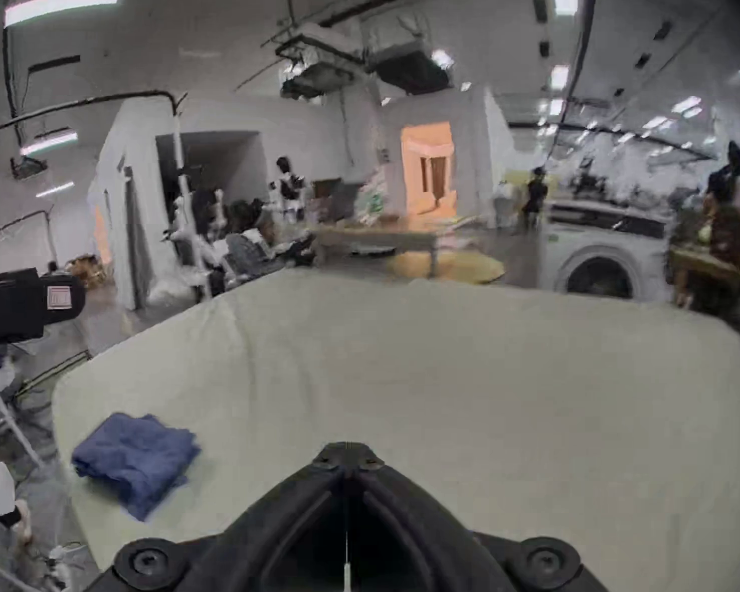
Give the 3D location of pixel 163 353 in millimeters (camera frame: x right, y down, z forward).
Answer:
(-549, 144, 615)

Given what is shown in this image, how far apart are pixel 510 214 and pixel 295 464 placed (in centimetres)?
606.2

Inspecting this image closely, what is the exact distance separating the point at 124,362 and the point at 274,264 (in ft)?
5.250

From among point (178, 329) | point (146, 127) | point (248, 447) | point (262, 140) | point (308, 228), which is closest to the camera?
point (248, 447)

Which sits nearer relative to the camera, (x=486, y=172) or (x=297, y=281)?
(x=297, y=281)

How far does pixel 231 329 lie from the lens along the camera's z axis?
2.375 feet

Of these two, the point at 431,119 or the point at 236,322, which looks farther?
the point at 431,119

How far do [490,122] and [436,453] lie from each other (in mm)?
6422

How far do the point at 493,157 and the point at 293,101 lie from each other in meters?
4.124

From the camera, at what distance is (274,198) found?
3.489m

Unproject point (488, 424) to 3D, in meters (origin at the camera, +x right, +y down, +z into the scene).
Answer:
(0.175, 0.181, 0.363)

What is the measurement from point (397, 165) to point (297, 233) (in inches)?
134.40

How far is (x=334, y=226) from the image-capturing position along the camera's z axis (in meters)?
1.368

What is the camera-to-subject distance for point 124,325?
103.83 inches

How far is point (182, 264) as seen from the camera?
10.827ft

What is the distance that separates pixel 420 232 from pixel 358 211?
29.6 cm

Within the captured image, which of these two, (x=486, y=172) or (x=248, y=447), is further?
(x=486, y=172)

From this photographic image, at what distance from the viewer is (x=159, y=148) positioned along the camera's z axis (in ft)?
9.730

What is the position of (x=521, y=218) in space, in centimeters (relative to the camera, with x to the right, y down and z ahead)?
(307.8, -160.1, 521.1)

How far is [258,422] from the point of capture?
39.2cm

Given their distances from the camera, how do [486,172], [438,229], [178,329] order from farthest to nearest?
[486,172], [438,229], [178,329]

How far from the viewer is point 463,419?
379 mm

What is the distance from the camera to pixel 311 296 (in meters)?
0.945
